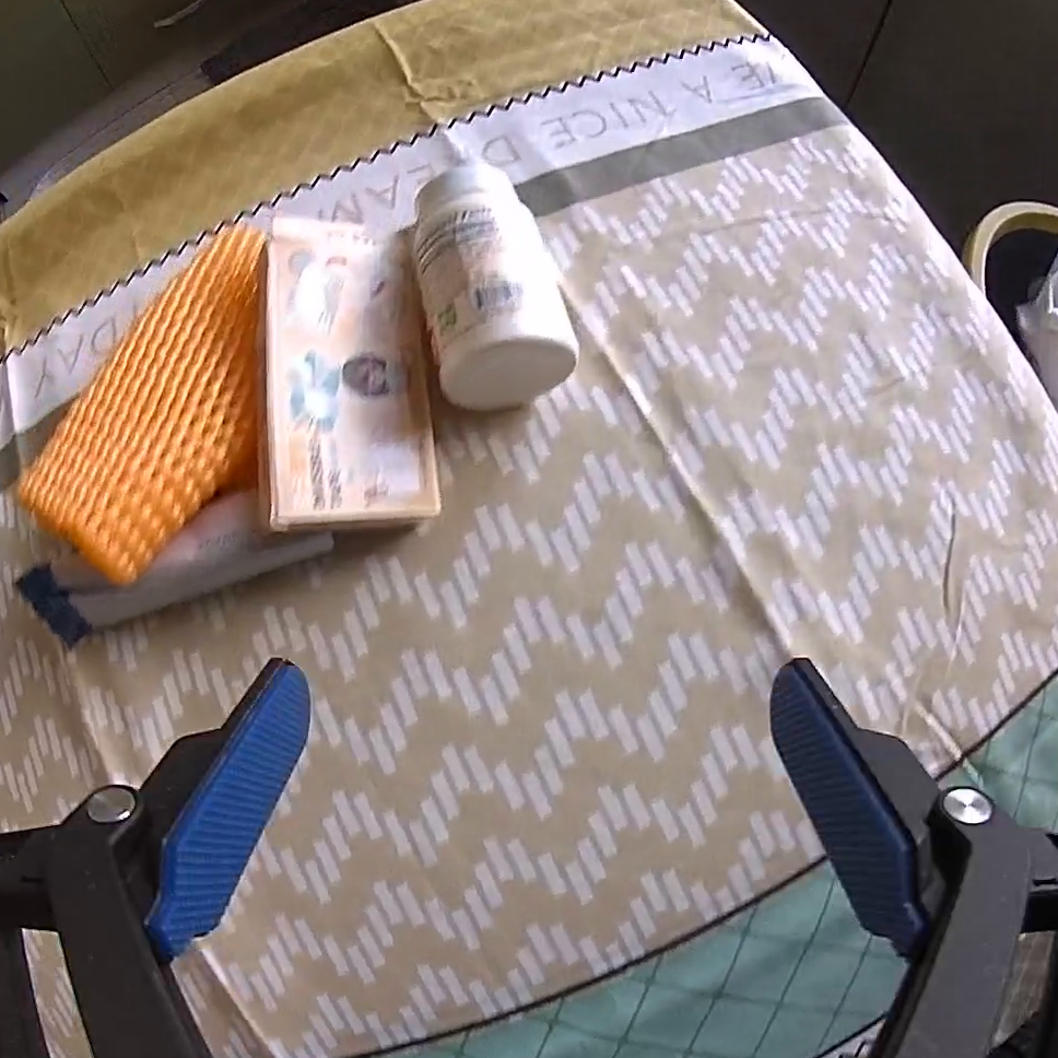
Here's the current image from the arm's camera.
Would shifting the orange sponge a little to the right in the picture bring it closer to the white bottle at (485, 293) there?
Yes
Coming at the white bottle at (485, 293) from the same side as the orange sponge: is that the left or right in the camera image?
Left
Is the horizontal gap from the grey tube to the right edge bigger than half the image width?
Yes
